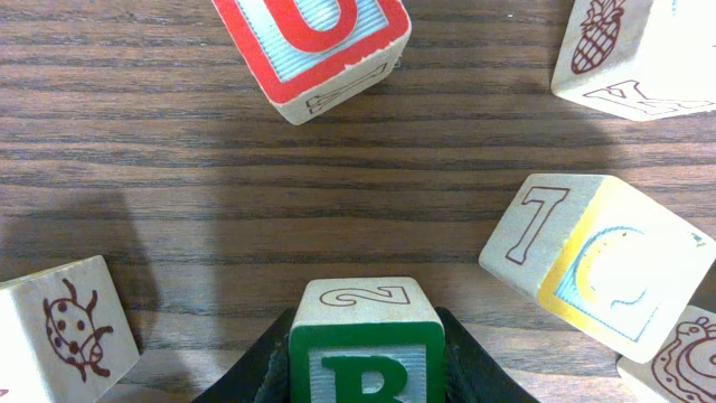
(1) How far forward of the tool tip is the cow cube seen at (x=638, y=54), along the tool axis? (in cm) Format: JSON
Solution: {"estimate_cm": 0.6}
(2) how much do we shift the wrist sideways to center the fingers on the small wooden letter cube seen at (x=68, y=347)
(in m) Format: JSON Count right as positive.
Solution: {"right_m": -0.059}
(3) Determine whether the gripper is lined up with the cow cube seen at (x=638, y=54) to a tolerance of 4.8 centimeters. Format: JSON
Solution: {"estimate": false}
